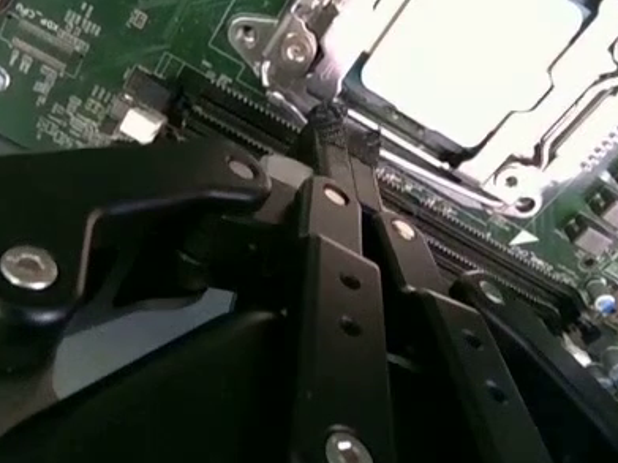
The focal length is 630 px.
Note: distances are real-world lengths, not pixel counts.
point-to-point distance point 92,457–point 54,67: 13.0 cm.
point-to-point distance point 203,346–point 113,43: 10.8 cm.
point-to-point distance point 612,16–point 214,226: 11.0 cm.
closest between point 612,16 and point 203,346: Point 203,346.
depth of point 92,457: 5.9 cm.
